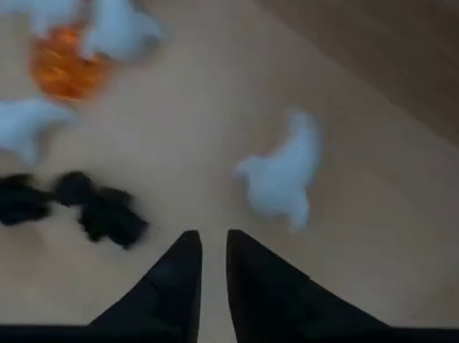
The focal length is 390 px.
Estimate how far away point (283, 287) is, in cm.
7.0
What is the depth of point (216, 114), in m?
0.12
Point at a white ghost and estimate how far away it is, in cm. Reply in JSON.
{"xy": [280, 181], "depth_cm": 11.4}
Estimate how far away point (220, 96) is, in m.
0.12
